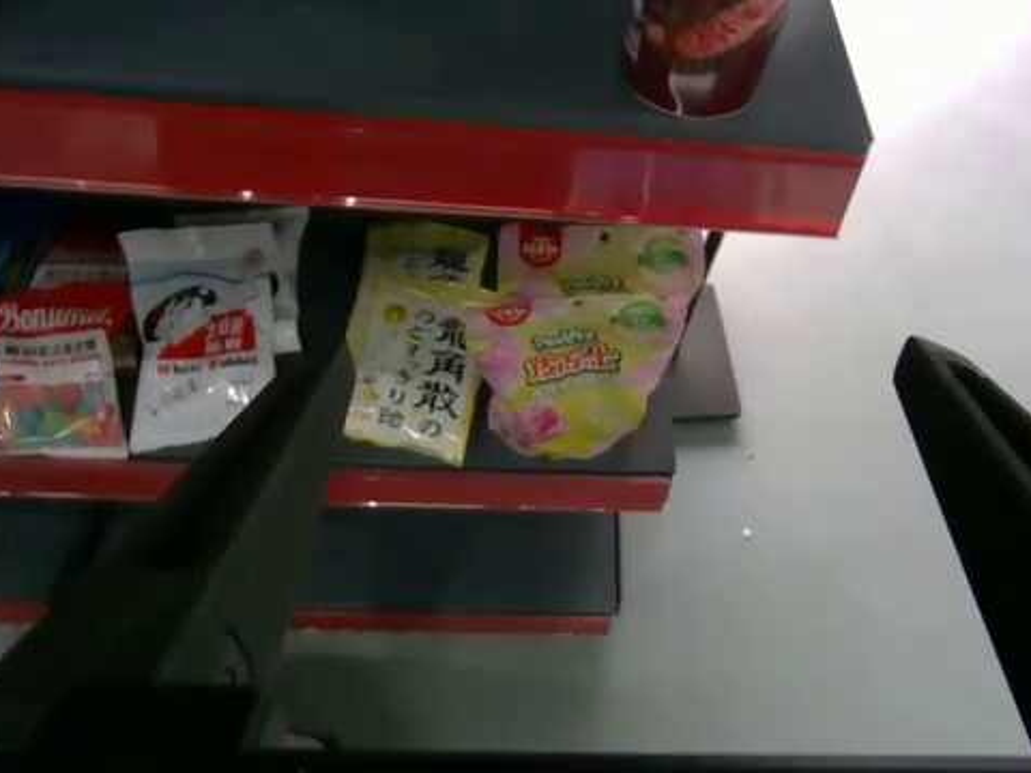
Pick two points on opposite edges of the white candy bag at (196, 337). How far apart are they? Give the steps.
Physical span ≈ 11.7 cm
Edges: (143, 340), (272, 334)
Span in pixels = √((272 − 143)² + (340 − 334)²) = 129 px
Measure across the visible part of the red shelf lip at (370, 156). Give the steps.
Physical span ≈ 4.0 cm
Edges: (368, 206), (373, 118)
Span in pixels = √((373 − 368)² + (206 − 118)²) = 88 px
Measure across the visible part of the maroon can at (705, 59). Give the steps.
Physical span ≈ 6.0 cm
Edges: (626, 59), (767, 59)
Span in pixels = 767 − 626 = 141 px
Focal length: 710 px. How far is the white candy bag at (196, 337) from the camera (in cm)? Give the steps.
Depth = focal length × physical span / span in pixels = 710 × 11.7 / 129 = 64.4 cm
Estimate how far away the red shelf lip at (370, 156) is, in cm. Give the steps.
Depth = focal length × physical span / span in pixels = 710 × 4.0 / 88 = 32.3 cm
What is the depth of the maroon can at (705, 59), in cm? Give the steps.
Depth = focal length × physical span / span in pixels = 710 × 6.0 / 141 = 30.2 cm
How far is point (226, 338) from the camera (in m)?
0.675
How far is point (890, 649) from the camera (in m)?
1.154
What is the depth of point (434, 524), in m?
1.070
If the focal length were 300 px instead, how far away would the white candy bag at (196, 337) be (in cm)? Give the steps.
Depth = focal length × physical span / span in pixels = 300 × 11.7 / 129 = 27.2 cm
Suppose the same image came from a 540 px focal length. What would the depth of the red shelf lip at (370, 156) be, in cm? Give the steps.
Depth = focal length × physical span / span in pixels = 540 × 4.0 / 88 = 24.5 cm
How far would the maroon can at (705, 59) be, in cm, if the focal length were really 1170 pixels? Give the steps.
Depth = focal length × physical span / span in pixels = 1170 × 6.0 / 141 = 49.8 cm
